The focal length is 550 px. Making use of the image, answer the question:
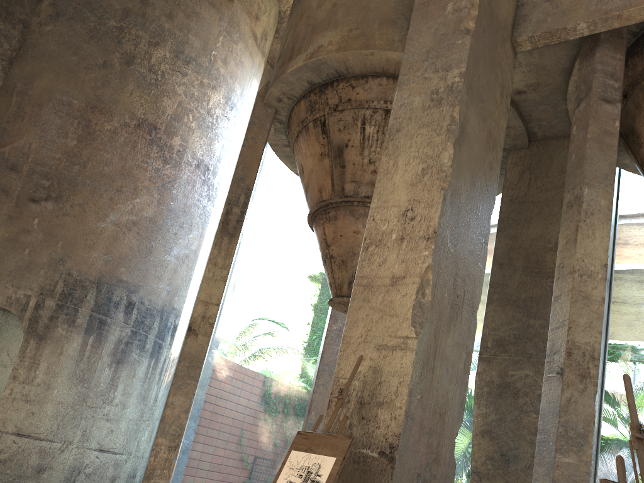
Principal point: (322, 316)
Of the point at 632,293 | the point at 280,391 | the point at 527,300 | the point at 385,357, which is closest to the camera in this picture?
the point at 385,357

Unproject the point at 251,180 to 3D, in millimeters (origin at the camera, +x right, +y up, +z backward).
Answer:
(-1015, 1968, -7996)

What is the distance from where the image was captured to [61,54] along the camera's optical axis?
9.55 meters

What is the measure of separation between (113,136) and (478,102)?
22.7 ft

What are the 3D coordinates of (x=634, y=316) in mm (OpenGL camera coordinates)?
(23693, -31, -41853)

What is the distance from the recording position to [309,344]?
4418 cm

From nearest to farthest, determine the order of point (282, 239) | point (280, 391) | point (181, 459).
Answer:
point (282, 239) < point (181, 459) < point (280, 391)

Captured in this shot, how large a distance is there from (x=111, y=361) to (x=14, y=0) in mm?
6577

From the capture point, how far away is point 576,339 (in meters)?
4.69

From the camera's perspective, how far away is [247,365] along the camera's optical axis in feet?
125

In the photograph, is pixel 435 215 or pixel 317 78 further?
pixel 317 78

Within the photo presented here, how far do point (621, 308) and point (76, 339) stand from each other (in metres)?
42.2

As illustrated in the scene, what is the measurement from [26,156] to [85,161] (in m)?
0.90

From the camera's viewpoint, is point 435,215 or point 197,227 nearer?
point 435,215

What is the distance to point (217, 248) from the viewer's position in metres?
7.66

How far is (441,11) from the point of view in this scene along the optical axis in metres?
4.85

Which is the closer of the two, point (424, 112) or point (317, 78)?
point (424, 112)

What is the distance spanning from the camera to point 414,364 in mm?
3828

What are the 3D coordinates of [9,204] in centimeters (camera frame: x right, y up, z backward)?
(-496, 177, -877)

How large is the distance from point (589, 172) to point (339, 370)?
10.1 ft

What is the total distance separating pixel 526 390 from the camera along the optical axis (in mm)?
6829

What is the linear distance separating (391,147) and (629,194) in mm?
18528

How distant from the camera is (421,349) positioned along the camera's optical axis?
391cm
